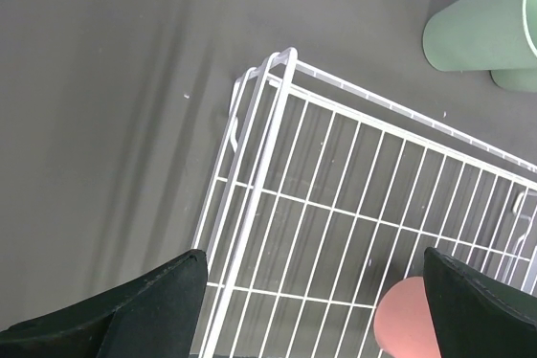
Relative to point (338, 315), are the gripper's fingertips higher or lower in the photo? Higher.
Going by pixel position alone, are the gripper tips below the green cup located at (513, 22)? Yes.
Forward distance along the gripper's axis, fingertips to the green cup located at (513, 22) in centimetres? 21.1 centimeters.
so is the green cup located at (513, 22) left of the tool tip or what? No.
